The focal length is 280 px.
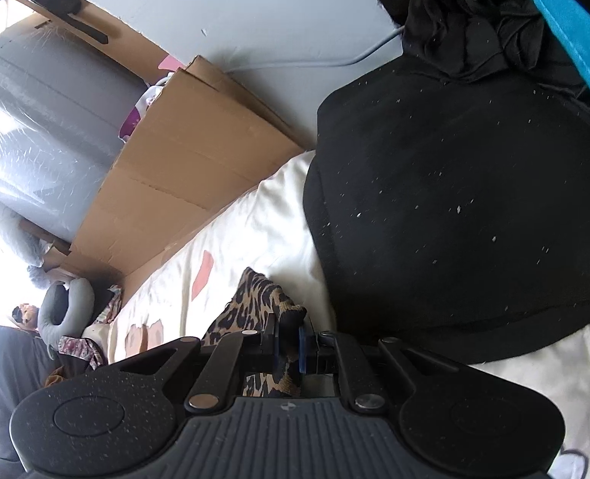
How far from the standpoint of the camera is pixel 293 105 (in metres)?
0.345

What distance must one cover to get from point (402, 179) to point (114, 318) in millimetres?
826

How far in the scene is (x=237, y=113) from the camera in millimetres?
322

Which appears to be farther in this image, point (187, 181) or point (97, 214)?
point (97, 214)

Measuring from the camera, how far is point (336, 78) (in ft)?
1.030

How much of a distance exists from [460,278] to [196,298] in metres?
0.358

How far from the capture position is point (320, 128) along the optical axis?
312 millimetres

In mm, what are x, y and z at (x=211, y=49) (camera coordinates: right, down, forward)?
(-99, -231, 275)

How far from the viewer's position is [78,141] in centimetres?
44.3

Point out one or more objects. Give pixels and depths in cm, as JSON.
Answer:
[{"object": "folded black garment", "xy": [464, 207], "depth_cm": 16.2}, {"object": "cardboard box", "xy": [186, 177], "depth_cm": 41.8}]

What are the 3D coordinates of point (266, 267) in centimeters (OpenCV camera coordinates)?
(-3.2, 3.1, 31.7)

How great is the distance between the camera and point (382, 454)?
0.130 feet

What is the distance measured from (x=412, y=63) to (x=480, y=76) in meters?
0.086

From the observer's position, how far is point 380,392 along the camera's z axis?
0.058m

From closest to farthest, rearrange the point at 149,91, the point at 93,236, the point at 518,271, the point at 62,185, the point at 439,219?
1. the point at 518,271
2. the point at 439,219
3. the point at 149,91
4. the point at 62,185
5. the point at 93,236

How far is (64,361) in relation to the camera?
0.553 metres

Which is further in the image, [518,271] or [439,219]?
[439,219]

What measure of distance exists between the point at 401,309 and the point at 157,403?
0.158m
